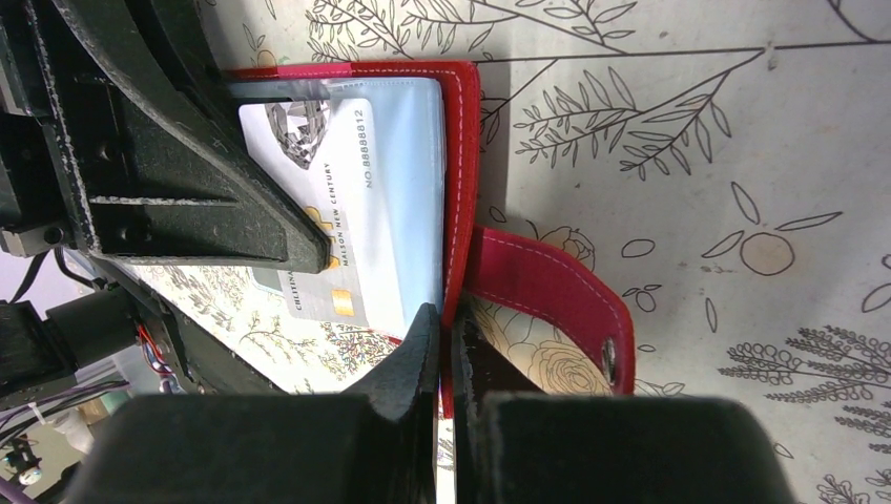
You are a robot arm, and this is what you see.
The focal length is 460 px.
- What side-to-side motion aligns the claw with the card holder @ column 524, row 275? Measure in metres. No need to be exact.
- Right: 0.02 metres.
